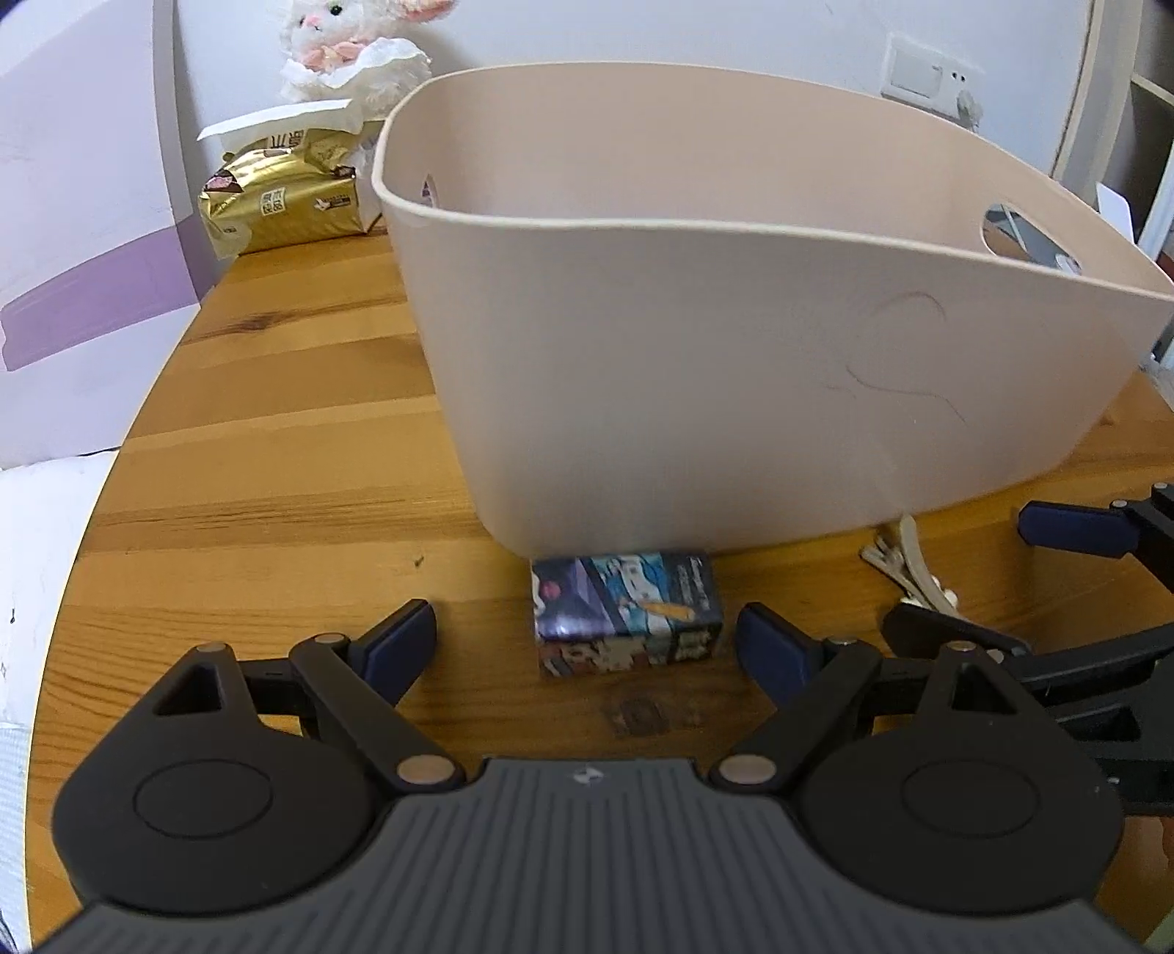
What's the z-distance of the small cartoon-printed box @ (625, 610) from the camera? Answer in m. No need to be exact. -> 0.14 m
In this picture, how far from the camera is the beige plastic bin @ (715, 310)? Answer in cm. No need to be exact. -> 8 cm
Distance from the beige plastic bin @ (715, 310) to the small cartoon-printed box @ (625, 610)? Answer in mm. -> 82 mm
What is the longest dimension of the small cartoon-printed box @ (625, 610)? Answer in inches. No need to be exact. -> 2 in
